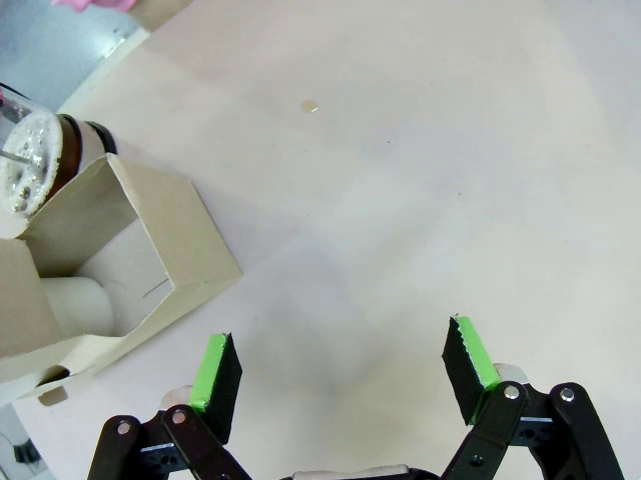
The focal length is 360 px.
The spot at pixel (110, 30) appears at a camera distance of 135.5 cm.
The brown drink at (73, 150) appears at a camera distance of 20.2 cm.
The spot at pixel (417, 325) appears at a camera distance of 23.1 cm.
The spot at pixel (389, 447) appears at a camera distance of 22.8 cm.
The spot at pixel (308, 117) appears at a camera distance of 25.0 cm.
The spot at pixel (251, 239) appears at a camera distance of 25.1 cm.
